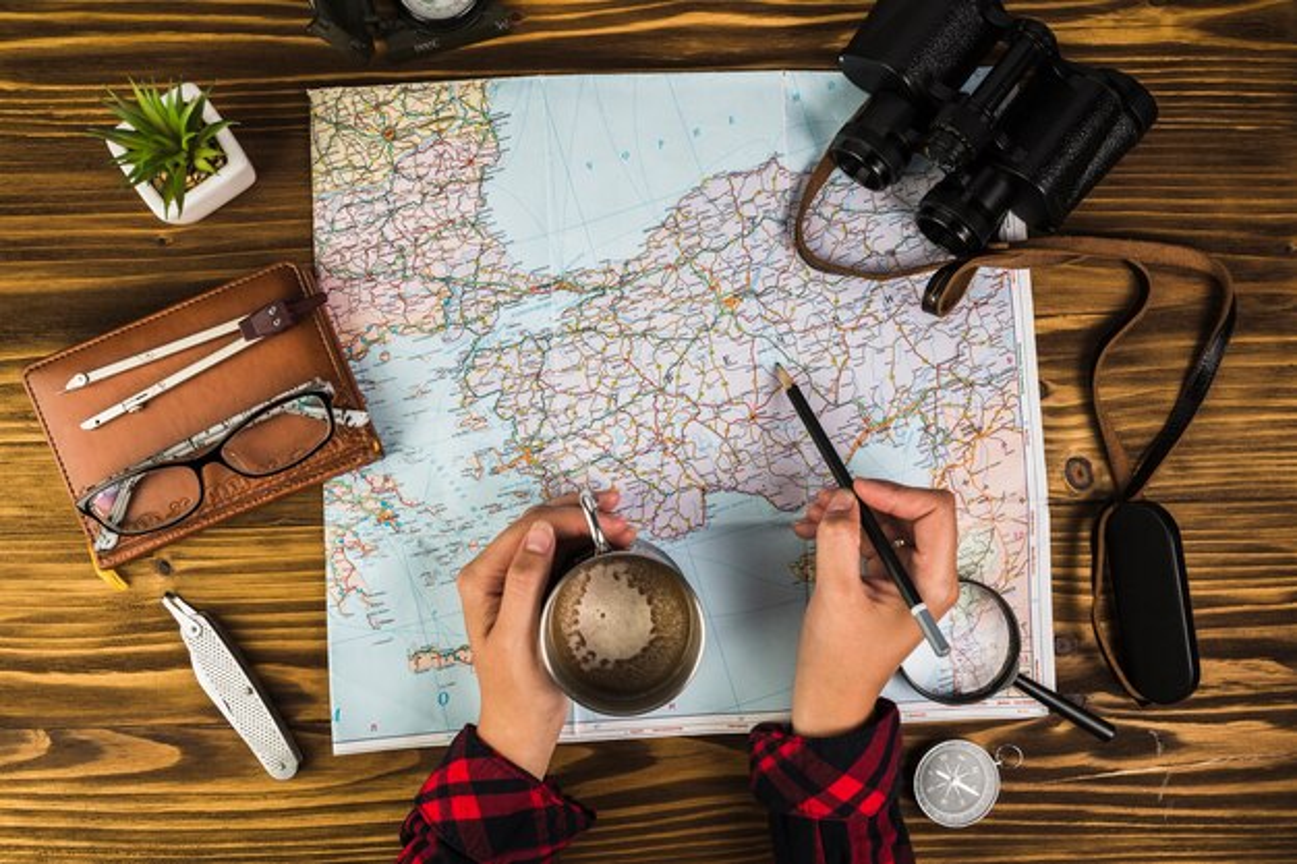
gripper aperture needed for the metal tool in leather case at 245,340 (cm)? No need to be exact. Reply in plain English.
From the image, the width of the metal tool in leather case at 245,340 is estimated at 2 centimeters.
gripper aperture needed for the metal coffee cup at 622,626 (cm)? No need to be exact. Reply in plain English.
From the image, the width of the metal coffee cup at 622,626 is estimated at 7 centimeters.
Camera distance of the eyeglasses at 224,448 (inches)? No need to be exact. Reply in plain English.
The camera is separated from the eyeglasses at 224,448 by 27 inches.
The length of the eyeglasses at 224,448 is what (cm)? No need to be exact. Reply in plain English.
Measured along its longest side, the eyeglasses at 224,448 is about 15 centimeters.
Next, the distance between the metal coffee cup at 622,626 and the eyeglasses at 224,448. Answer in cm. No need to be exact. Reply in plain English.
Taking depth into account, the metal coffee cup at 622,626 and the eyeglasses at 224,448 are 24 centimeters apart.
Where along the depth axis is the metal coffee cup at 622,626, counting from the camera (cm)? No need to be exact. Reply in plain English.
Relative to the camera, the metal coffee cup at 622,626 sits at a depth of 60 centimeters.
